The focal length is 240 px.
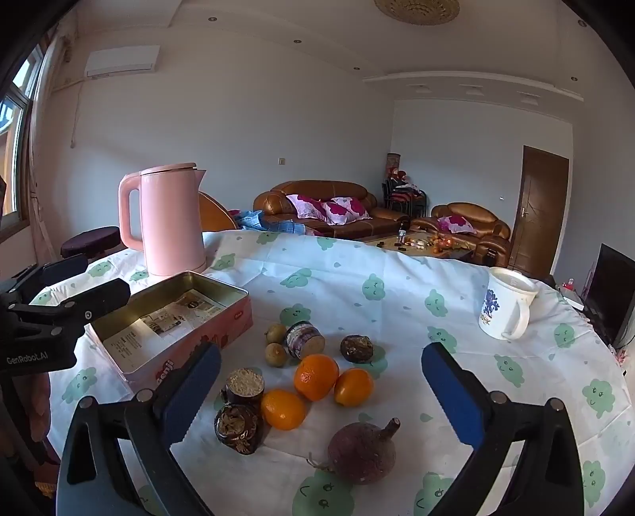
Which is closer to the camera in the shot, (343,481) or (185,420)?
(185,420)

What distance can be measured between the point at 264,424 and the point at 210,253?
1.462 feet

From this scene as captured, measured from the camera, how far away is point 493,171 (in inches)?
119.03

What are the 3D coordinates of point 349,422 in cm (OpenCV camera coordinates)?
(2.7, 13.8, 19.5)

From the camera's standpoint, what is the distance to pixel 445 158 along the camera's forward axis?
356.8cm

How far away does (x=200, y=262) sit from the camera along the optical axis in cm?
47.1

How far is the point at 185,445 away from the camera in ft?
0.481

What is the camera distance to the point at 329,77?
278.6cm

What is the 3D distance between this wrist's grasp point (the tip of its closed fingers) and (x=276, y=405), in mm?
98

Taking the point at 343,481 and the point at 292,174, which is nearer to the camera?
the point at 343,481

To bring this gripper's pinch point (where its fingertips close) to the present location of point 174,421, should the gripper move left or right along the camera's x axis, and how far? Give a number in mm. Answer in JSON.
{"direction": "left", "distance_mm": 50}

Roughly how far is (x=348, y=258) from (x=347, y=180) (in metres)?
3.576

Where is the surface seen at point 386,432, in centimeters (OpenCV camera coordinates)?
(4.6, 11.1, 13.9)

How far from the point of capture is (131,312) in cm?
27.8

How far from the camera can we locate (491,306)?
1.036ft

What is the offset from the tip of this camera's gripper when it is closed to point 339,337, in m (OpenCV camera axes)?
(0.024, 0.049, 0.187)

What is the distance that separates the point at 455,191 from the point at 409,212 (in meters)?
0.965

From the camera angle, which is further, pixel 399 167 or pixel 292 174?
pixel 399 167

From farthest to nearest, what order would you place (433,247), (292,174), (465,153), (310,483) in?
1. (465,153)
2. (292,174)
3. (433,247)
4. (310,483)

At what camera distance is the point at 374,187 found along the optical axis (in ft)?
13.906

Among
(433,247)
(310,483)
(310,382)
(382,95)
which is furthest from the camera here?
(382,95)

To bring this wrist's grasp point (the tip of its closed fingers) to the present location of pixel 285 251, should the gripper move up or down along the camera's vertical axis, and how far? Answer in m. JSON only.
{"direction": "up", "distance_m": 0.084}

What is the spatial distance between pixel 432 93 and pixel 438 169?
1.464m

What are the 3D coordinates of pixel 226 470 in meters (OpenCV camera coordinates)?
(-0.075, 0.156, 0.136)

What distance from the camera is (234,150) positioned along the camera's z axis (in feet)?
7.786

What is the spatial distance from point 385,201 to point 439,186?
107.0 cm

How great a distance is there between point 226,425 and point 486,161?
4529 millimetres
